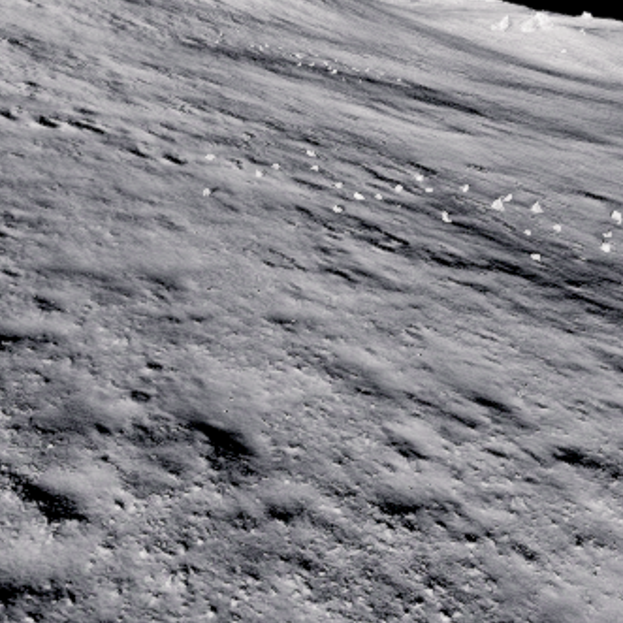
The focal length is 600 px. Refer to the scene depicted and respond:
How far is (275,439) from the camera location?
7.57 metres

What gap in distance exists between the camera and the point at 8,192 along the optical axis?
12796mm

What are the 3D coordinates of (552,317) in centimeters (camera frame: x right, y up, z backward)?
(487, -11, -1198)

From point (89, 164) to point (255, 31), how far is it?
34530mm

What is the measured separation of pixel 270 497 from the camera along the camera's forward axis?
6.71m

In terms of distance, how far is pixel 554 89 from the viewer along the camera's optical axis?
50.7m

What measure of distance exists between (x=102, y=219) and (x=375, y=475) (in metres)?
8.18

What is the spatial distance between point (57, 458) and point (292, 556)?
280 cm

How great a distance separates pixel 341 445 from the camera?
7.69 metres

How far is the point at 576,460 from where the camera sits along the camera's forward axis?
26.8ft

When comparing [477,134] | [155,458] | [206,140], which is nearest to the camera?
[155,458]

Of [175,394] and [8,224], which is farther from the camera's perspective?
[8,224]

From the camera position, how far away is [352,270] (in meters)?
12.4

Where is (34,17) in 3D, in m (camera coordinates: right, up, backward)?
(-14.31, 15.25, -31.63)

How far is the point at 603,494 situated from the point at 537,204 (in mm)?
12668

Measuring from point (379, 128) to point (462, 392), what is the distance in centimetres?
1798

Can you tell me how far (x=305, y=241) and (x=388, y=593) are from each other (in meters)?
8.53

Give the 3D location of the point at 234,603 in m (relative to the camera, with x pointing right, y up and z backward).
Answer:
(-0.70, -2.66, -5.54)

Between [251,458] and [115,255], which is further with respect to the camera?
[115,255]

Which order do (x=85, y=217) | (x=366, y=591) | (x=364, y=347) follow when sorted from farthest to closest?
(x=85, y=217)
(x=364, y=347)
(x=366, y=591)

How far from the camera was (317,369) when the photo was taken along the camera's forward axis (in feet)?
29.7

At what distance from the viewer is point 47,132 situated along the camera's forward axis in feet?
54.5
